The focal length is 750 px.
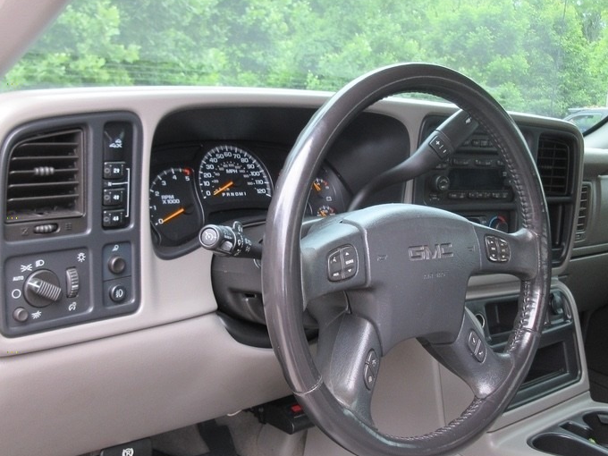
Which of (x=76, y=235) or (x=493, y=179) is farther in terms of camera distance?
(x=493, y=179)

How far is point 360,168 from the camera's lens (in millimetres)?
1845

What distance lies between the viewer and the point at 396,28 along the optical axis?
85.4 inches

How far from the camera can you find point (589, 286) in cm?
283

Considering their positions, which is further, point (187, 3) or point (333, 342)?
point (187, 3)

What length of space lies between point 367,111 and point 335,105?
553 millimetres

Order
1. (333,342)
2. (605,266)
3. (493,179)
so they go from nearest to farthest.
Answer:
1. (333,342)
2. (493,179)
3. (605,266)

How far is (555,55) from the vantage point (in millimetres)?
2608

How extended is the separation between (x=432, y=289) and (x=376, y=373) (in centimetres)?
18

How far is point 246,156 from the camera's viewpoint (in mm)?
1716

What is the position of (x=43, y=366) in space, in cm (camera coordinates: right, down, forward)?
(-45, 24, 128)

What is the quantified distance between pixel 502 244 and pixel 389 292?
0.34 m

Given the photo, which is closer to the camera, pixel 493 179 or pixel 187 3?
pixel 187 3

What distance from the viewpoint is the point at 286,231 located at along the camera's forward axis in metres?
1.06

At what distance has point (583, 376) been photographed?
217 cm

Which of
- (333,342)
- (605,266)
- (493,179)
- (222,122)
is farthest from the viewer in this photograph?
(605,266)

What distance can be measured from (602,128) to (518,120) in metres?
1.37

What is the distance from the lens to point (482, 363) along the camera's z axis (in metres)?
1.41

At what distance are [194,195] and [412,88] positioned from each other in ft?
1.76

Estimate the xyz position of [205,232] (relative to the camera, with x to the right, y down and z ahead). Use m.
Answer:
(-0.15, 0.01, 1.16)

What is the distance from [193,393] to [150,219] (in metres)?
0.41

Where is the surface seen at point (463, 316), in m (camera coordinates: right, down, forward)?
(0.29, 0.16, 1.39)

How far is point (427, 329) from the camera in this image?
1308mm
